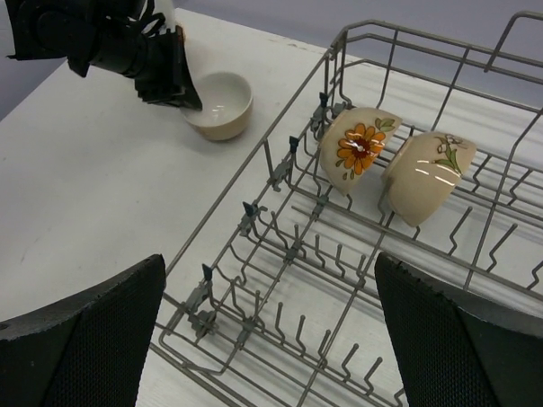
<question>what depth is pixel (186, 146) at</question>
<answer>~0.585 metres</answer>
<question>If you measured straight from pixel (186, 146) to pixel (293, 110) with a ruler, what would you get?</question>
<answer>~0.188 metres</answer>
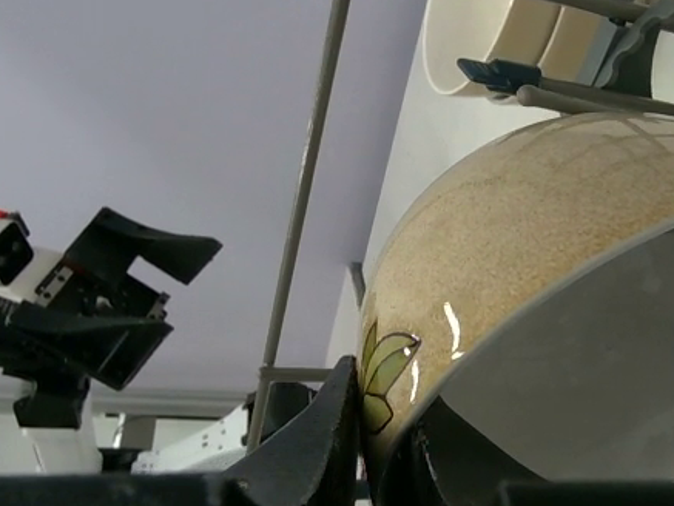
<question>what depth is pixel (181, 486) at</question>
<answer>~0.034 metres</answer>
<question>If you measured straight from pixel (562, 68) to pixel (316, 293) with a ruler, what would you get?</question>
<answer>~0.716 metres</answer>
